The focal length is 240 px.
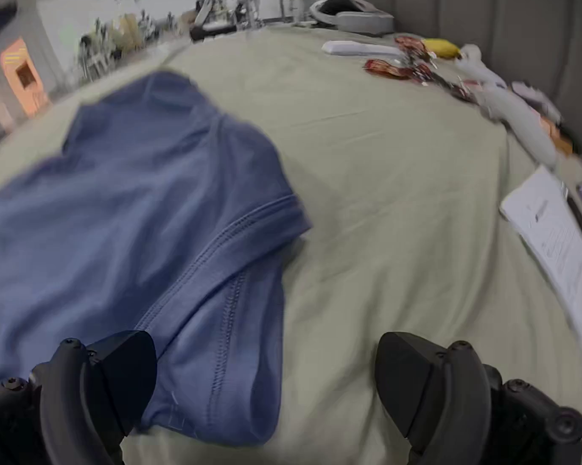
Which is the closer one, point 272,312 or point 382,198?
point 272,312

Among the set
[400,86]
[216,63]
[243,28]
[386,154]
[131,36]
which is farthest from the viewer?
[131,36]

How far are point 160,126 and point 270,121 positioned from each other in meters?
0.106

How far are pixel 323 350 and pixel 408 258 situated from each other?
0.061 meters

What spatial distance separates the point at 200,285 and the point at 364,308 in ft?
0.231

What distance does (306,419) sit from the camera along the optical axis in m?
0.073

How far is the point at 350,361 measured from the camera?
8.6 cm

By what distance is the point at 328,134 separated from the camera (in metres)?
0.174

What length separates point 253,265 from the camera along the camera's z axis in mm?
103

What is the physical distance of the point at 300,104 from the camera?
20.8 cm

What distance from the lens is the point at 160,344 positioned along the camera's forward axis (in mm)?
86

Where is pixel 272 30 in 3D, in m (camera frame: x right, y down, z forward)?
(-0.032, -0.549, 0.506)

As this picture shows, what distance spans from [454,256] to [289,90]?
0.220 m

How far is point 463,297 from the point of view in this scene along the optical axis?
0.098 m

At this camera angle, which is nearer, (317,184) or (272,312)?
(272,312)

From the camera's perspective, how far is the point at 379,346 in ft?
0.289

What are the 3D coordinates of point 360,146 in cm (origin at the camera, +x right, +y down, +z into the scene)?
(5.1, -6.1, 16.4)

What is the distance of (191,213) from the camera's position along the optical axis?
11.4cm

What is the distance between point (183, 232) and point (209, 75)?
0.992ft

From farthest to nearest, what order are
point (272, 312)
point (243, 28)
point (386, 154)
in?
point (243, 28), point (386, 154), point (272, 312)

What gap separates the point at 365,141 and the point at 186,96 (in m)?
0.186

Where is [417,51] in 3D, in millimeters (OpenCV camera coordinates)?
(231, -310, 309)
